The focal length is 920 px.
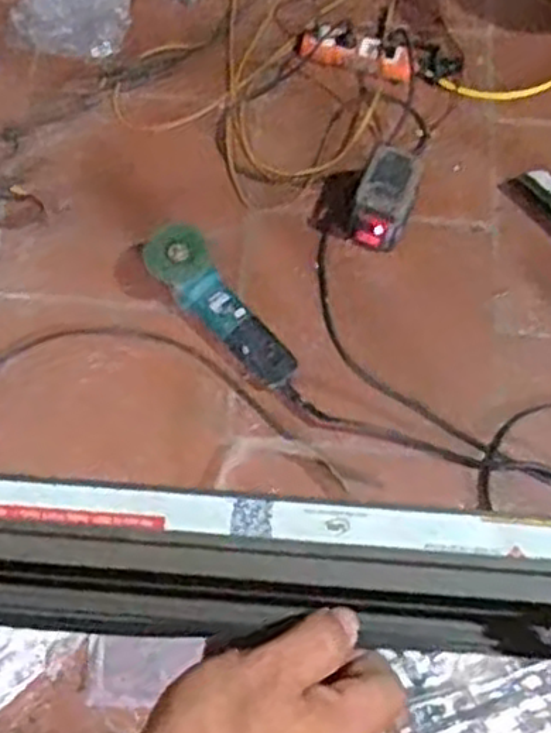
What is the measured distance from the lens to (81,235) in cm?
146.9

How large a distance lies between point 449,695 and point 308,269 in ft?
2.181

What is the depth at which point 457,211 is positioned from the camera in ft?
4.968

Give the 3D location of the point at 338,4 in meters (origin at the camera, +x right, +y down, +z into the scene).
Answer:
(0.111, -0.645, 1.655)

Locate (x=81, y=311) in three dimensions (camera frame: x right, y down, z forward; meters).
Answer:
(-0.299, -0.084, 1.406)

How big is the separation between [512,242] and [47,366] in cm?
75.4

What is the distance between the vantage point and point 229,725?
361mm

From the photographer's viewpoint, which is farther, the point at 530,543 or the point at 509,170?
the point at 509,170

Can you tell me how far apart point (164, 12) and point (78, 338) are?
642mm

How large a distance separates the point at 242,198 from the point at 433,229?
1.027ft

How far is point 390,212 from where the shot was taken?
54.00 inches

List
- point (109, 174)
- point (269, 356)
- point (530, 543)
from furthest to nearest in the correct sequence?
1. point (109, 174)
2. point (269, 356)
3. point (530, 543)

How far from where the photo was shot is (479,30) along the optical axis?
5.450 ft

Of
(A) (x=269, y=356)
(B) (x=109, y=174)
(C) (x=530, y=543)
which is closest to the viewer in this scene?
(C) (x=530, y=543)

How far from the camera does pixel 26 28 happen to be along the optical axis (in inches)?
62.89

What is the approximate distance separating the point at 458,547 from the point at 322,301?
3.519 ft

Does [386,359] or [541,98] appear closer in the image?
[386,359]

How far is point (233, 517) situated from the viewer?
40.2 centimetres

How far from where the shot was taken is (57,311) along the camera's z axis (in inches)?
55.34

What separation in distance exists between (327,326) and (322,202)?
21.7 cm

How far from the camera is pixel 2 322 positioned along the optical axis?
139.2cm

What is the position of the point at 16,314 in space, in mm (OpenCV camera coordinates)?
(-399, -80, 1402)

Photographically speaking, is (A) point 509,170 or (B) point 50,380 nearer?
(B) point 50,380
